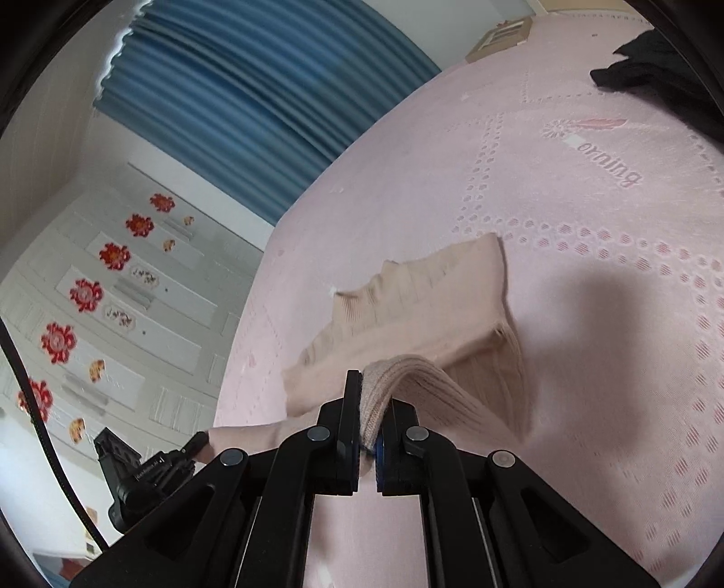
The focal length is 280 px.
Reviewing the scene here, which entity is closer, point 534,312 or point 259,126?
point 534,312

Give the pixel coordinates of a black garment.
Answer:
(656,67)

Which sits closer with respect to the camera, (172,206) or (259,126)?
(259,126)

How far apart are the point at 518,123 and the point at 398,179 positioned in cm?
33.5

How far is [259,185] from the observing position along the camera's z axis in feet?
6.73

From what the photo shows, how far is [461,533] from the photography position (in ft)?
0.13

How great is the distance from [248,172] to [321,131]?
702 mm

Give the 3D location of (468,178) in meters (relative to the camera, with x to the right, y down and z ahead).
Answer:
(0.181, -0.232, 0.443)

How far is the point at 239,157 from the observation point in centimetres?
184.7

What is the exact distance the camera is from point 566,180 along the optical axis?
279mm

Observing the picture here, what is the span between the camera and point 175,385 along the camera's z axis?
1402 millimetres

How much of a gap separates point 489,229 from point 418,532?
0.38 metres

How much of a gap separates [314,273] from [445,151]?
455 mm

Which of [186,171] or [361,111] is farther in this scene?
[186,171]

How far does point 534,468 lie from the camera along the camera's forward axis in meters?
0.17

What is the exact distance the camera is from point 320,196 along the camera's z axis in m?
1.16

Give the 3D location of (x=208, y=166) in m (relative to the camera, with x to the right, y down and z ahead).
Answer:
(-1.332, -1.185, 1.858)

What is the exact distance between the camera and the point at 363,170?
3.014ft
